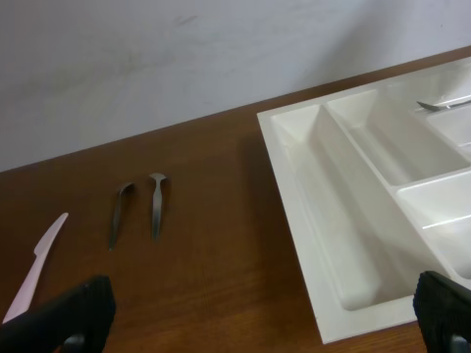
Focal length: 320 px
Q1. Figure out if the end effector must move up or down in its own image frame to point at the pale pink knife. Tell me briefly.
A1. It's down.

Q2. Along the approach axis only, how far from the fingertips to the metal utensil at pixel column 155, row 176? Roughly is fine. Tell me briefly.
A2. That'd be 36 cm.

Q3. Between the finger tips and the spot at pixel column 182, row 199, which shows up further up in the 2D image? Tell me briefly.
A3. The spot at pixel column 182, row 199 is further up in the 2D image.

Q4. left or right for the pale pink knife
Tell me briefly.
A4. left

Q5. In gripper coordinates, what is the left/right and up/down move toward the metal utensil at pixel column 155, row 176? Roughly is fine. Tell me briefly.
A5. Go 17 cm to the left and 14 cm down.

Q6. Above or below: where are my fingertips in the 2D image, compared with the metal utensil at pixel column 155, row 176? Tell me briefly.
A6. In the 2D image, the fingertips are below the metal utensil at pixel column 155, row 176.

